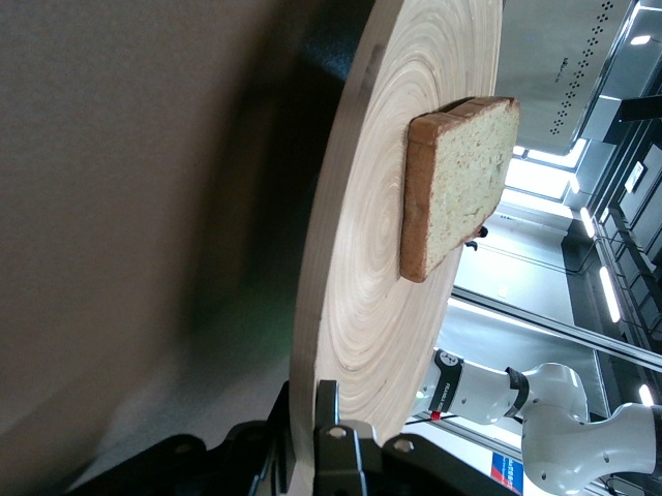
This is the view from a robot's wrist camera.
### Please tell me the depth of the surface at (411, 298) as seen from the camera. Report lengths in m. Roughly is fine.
0.25m from the camera.

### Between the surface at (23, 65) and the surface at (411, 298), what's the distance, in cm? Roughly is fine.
Roughly 22cm in a straight line.

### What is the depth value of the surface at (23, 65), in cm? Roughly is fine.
The depth is 6cm.

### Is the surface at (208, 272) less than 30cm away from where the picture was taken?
Yes

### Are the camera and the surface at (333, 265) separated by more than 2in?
Yes

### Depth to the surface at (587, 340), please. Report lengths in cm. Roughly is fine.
The depth is 129cm.

